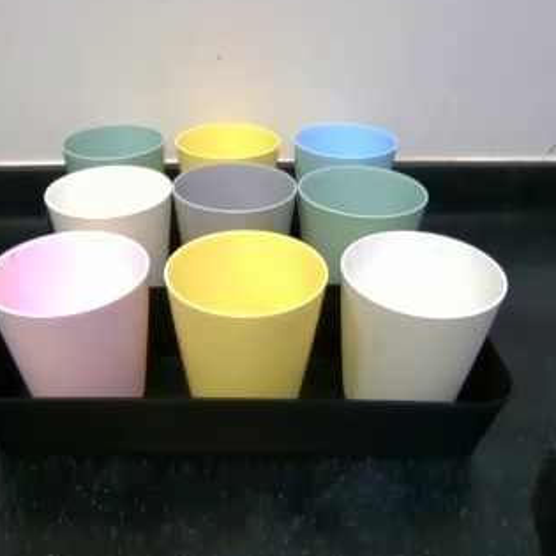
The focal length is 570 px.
Input: To reach the pink cup at (66, 281), which way would the black tray at (161, 424) need to slide across the image, right or left?
Output: left
Input: The black tray at (161, 424) is the goal: which vertical direction on screen gets the pink cup at (66, 281) there?
Output: down
Input: Moving the pink cup at (66, 281) horizontally to reach the yellow cup at (247, 276): right or left?
Output: right
Input: The gripper's maximum opening is 5 in. Is the yellow cup at (247, 276) too wide to go between the fingers? (yes/no)
Output: no
Input: If the yellow cup at (247, 276) were slid to the black tray at (161, 424), which way would it move in the image, down or up?
Output: down
